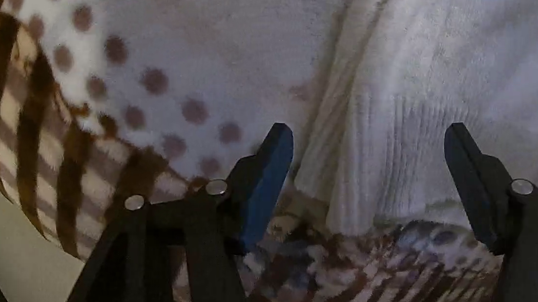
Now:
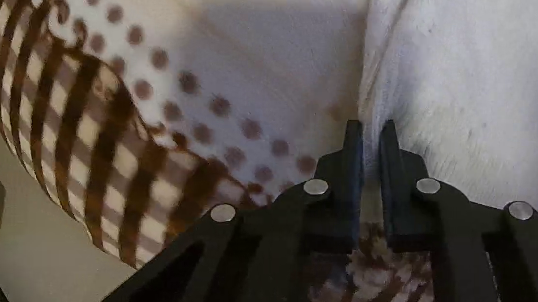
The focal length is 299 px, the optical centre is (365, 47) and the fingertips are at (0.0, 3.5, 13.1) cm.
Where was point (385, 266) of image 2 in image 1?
[351, 265]
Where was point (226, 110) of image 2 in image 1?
[163, 87]
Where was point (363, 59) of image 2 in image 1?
[342, 27]
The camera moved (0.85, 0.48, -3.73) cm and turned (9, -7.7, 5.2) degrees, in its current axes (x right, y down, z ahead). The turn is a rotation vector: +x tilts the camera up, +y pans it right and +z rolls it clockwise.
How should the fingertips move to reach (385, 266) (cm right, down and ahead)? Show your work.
Same point in image 1: (351, 265)
Lens distortion: noticeable, but triangulation still works here
Without the rotation = (351, 265) rotated by (-9, 7.7, -5.2) degrees = (417, 348)
Shift in y = 348 - 266 = 82 px
Pixels from centre = 348 - 47 = 301 px
Depth = (focal length · move down - pixels from centre · move ahead) / shift = (299 · 0.48 - 301 · (-3.73)) / 82 = (143.52 - (-1122.73)) / 82 = 1266.25 / 82 = 15.4 cm
Right of the camera ≈ 1.3 cm
Down from the camera ≈ 14.1 cm
From the fingertips = (right, down, depth) - fingertips = (1.3, 14.1, 15.4) - (0.0, 3.5, 13.1) = (1.3, 10.6, 2.3) cm
Is that point where the fingertips would close? no
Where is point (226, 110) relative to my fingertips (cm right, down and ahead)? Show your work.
Same point in image 1: (163, 87)
Lens distortion: noticeable, but triangulation still works here
Without the rotation = (163, 87) rotated by (-9, 7.7, -5.2) degrees = (217, 147)
Shift in y = 147 - 110 = 37 px
Pixels from centre = 147 - 47 = 100 px
Depth = (focal length · move down - pixels from centre · move ahead) / shift = (299 · 0.48 - 100 · (-3.73)) / 37 = (143.52 - (-373)) / 37 = 516.52 / 37 = 14.0 cm
Right of the camera ≈ -7.2 cm
Down from the camera ≈ 3.2 cm
From the fingertips = (right, down, depth) - fingertips = (-7.2, 3.2, 14.0) - (0.0, 3.5, 13.1) = (-7.2, -0.3, 0.9) cm
Is that point where the fingertips would close? no
